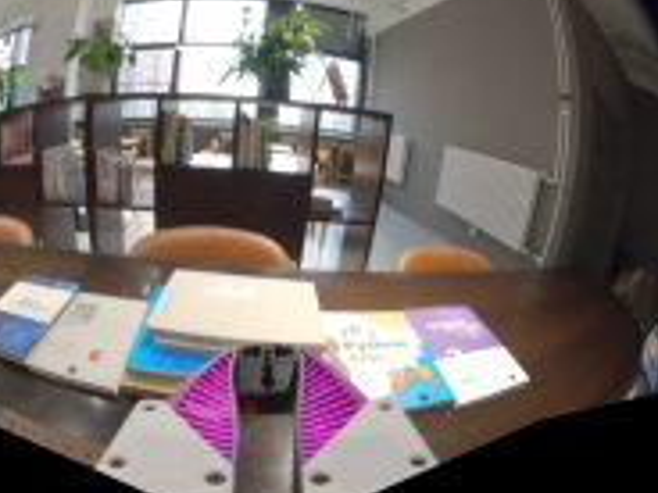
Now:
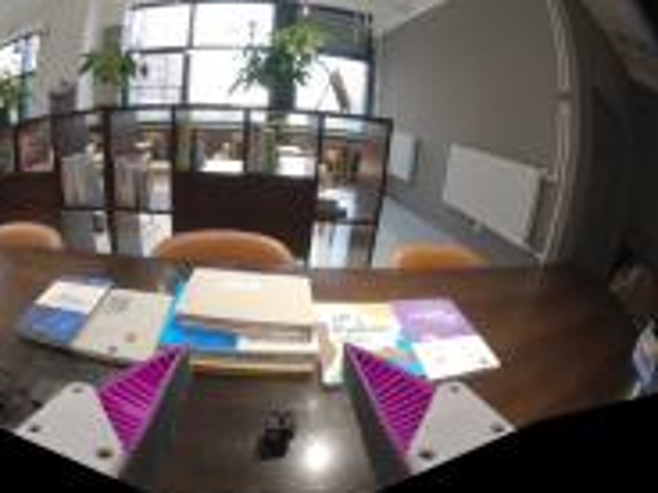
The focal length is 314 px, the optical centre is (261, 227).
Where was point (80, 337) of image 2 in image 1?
[37, 351]
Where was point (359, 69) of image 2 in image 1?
[352, 69]
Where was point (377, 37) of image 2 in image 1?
[370, 37]
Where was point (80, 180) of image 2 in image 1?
[61, 173]
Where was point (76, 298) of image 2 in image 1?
[37, 303]
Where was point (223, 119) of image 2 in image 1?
[212, 115]
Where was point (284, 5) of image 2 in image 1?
[277, 2]
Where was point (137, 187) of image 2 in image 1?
[120, 181]
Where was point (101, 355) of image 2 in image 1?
[59, 376]
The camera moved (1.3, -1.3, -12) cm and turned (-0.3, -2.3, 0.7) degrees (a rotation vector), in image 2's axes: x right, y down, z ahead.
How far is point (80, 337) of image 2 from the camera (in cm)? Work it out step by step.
Same point in image 1: (37, 351)
Lens distortion: too large to triangulate
Depth ≈ 49.8 cm
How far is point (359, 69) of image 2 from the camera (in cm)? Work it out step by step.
Same point in image 1: (352, 69)
Lens distortion: too large to triangulate
Depth ≈ 546.8 cm
